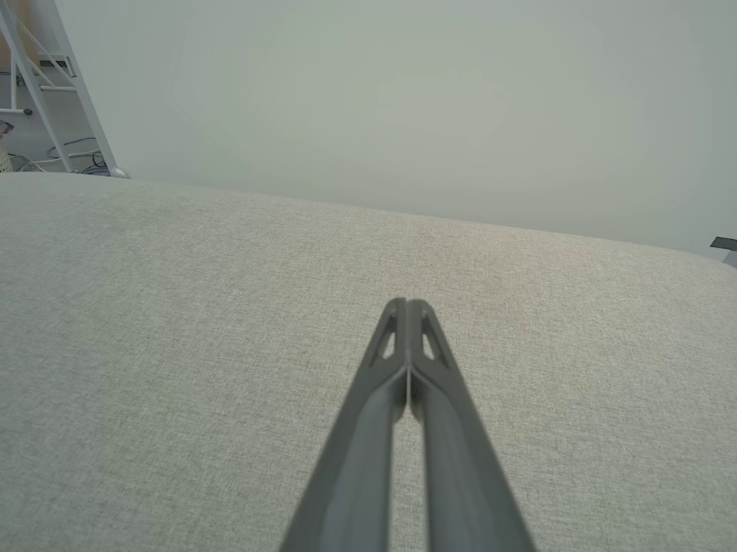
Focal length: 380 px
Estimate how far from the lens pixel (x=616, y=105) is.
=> 498 mm.
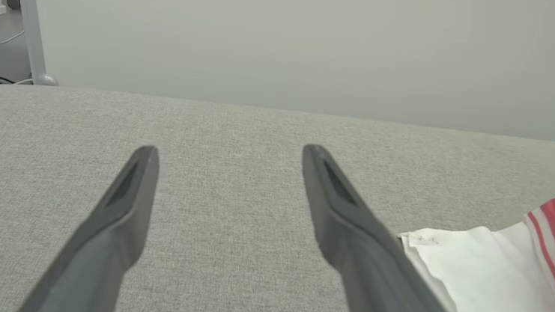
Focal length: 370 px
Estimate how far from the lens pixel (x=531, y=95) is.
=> 750 mm.
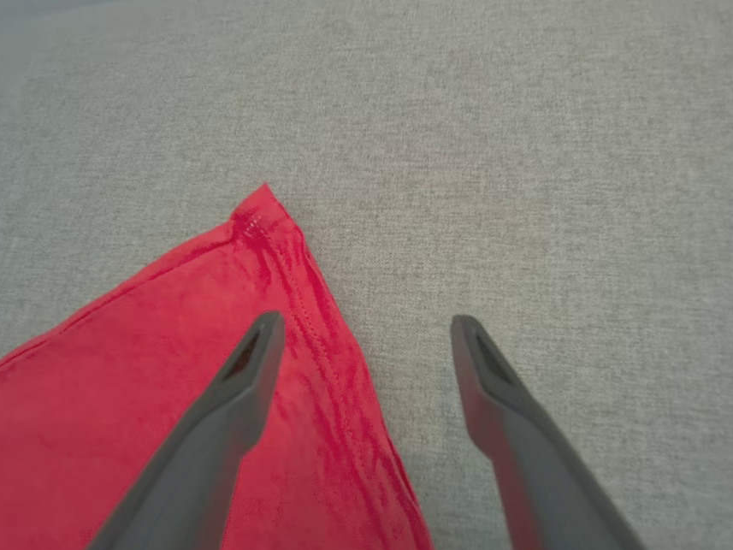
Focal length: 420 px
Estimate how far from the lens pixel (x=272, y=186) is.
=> 190 mm.
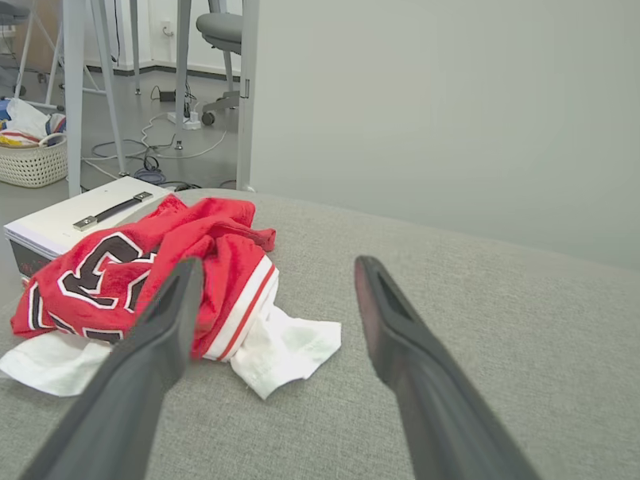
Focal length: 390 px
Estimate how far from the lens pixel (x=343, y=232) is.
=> 445 mm.
